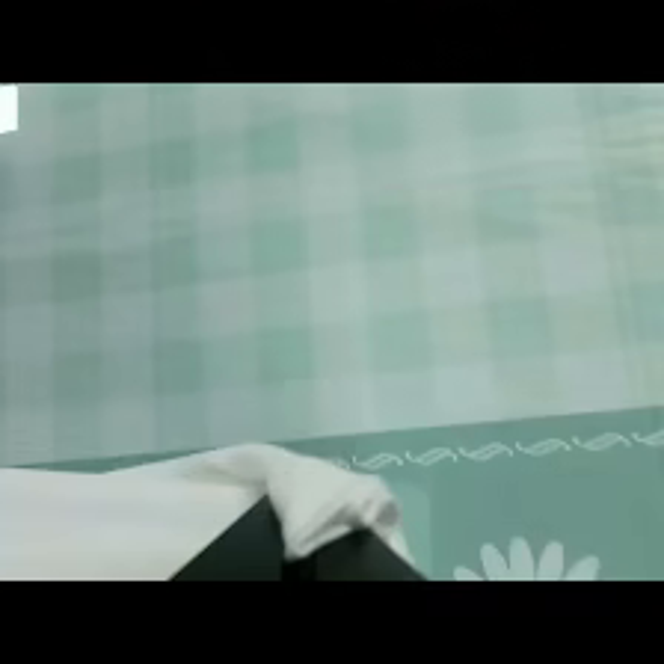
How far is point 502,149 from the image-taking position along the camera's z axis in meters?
0.479

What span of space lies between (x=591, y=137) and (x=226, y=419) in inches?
12.58

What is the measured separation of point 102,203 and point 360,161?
0.200 metres

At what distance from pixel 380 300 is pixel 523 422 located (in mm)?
126

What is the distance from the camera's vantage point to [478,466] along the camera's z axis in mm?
447

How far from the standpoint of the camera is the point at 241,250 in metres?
0.502

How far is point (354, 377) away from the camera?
473mm

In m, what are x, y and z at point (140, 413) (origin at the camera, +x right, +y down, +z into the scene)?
(-0.107, 0.033, 0.494)

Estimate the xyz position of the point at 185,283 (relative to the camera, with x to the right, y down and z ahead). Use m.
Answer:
(-0.077, -0.064, 0.505)

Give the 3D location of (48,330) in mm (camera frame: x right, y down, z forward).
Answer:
(-182, -29, 517)

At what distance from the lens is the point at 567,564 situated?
0.429 metres

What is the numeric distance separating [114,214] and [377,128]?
209 mm

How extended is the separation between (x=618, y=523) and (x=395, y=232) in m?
0.241

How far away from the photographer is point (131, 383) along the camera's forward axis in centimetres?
50.0

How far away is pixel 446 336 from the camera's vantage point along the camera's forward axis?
46.7 cm

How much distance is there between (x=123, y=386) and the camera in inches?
19.70

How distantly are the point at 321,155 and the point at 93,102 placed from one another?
19.2 centimetres

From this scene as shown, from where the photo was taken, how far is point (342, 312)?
1.583 feet
